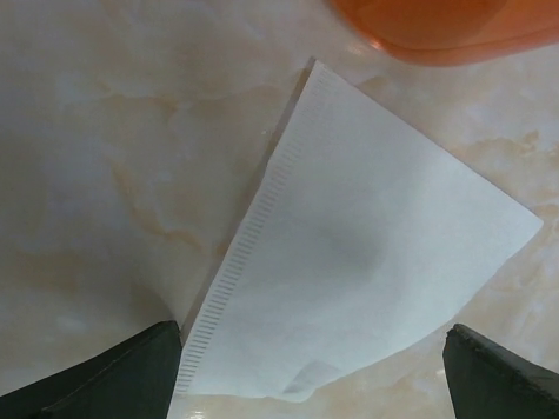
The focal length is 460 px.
Q: In which direction and by how much should the end effector translate sideways to align with the white paper filter seen at x=371, y=234?
A: 22 millimetres to the right
B: 22 millimetres to the left
A: A
Q: Still short of the white paper filter seen at x=371, y=234 after the jaws advance 15 millimetres straight ahead?
A: No
B: Yes
A: B
